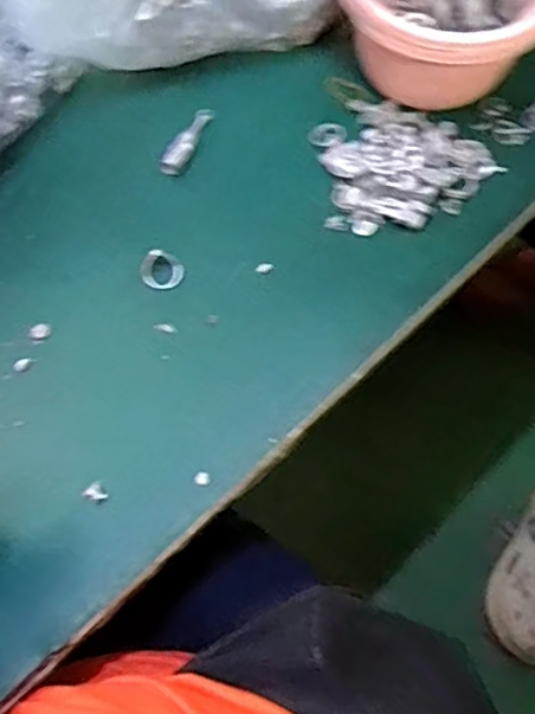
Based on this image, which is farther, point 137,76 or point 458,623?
point 458,623

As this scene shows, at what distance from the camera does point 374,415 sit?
1259 millimetres

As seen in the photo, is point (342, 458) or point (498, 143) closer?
point (498, 143)

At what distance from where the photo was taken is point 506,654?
1.060 meters

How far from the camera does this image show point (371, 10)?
438mm

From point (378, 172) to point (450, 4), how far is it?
0.143m

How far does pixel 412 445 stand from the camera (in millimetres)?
1284

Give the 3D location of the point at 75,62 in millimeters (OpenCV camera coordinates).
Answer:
(-154, -236, 535)

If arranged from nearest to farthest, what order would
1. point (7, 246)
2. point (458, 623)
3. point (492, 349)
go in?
point (7, 246)
point (458, 623)
point (492, 349)

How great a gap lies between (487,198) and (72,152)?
0.312 m

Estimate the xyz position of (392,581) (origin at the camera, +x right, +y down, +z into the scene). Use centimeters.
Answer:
(18.4, 33.1, 107.5)

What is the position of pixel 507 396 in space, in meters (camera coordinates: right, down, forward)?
(0.428, 0.068, 1.275)

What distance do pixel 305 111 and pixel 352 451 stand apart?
0.817 meters

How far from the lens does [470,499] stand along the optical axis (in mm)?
1146

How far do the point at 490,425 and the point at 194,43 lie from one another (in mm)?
960

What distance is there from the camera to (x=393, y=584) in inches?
42.38

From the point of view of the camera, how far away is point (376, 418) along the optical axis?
1.263m

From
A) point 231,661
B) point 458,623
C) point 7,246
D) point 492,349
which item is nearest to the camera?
point 231,661

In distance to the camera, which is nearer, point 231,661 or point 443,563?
point 231,661

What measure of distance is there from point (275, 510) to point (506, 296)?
55.2 centimetres

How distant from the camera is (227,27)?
1.723 ft

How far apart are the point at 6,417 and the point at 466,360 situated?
97.1cm

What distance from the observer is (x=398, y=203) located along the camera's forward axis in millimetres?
497
